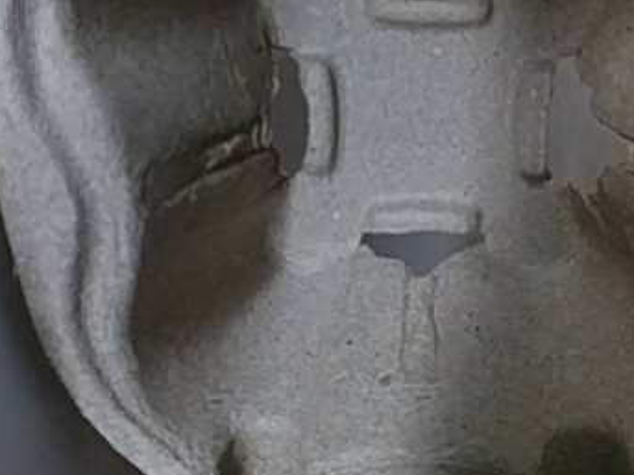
(1) Point (437, 198) is how far from the camera, in cm?
Solution: about 10.1 cm
(2) Please tell me the depth of point (241, 366) as seen from the camera. Give it in cm.
Solution: about 9.3 cm
(3) Tell me if point (520, 183) is beyond 20 cm from the camera.
Solution: nope
(4) What distance is there between point (448, 374) and point (512, 276), in cm?
Solution: about 2.1 cm
